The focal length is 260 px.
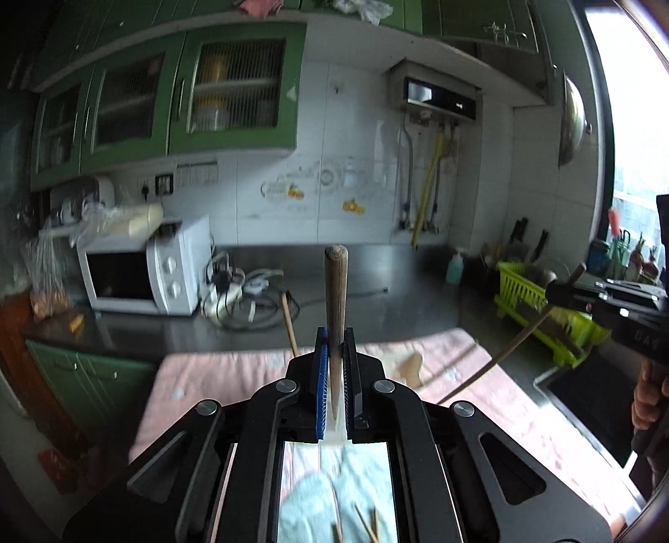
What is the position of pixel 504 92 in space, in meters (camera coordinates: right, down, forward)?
(0.706, -0.749, 0.719)

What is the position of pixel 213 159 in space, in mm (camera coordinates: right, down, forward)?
(-475, -423, 839)

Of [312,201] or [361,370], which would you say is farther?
[312,201]

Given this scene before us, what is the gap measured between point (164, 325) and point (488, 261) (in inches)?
49.31

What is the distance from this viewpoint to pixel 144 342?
20.90 inches

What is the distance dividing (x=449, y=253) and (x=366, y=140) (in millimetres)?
646

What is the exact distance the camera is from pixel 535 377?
0.48 m

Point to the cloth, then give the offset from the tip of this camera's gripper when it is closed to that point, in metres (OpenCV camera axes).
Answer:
(209, 376), offset (-0.263, 0.186, 0.323)

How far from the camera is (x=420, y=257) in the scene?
1.18 metres

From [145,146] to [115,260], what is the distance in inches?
13.53

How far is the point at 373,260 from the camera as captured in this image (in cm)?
113.0

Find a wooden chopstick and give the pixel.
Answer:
[335,301]

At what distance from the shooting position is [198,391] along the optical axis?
410mm

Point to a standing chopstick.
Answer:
[289, 324]

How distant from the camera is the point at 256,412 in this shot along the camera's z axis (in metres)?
0.06

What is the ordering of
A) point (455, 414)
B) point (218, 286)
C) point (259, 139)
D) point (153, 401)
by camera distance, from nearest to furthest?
point (455, 414), point (153, 401), point (259, 139), point (218, 286)

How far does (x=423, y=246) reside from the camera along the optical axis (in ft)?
3.82

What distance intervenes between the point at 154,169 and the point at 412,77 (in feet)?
3.44

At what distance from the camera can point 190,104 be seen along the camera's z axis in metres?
0.50

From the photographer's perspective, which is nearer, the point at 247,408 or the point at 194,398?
the point at 247,408
